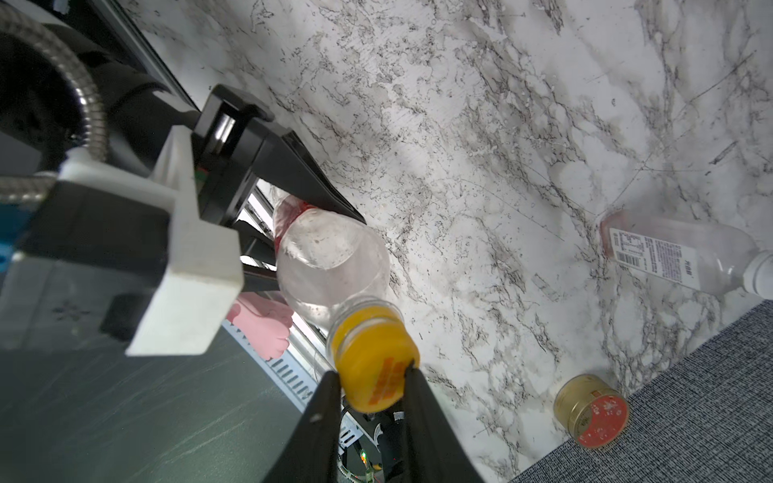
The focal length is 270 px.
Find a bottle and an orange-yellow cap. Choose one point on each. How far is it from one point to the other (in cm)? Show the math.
Bottle: at (691, 254), depth ≈ 28.1 cm
Orange-yellow cap: at (374, 351), depth ≈ 8.6 cm
Difference across the image ≈ 32.8 cm
Depth difference = 28.1 - 8.6 = 19.5 cm
Total distance = √(difference across the image² + depth difference²) = √(32.8² + 19.5²) = 38.2 cm
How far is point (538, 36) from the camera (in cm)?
30.7
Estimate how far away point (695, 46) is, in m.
0.339
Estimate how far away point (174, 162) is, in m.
0.102
